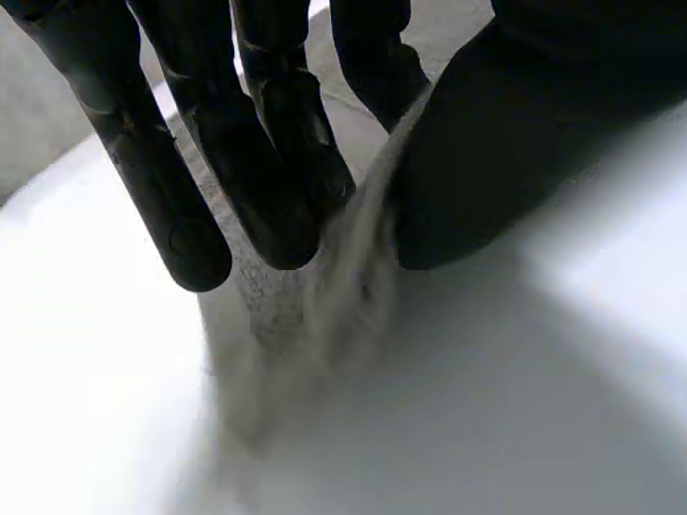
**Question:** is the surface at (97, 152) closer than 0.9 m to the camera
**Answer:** Yep

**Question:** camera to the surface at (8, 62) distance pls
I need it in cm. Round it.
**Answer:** 58 cm

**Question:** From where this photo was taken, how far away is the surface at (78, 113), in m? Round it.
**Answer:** 0.63 m

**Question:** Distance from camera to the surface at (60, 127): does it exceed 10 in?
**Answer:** Yep

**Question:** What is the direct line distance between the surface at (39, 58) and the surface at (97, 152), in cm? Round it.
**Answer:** 14 cm

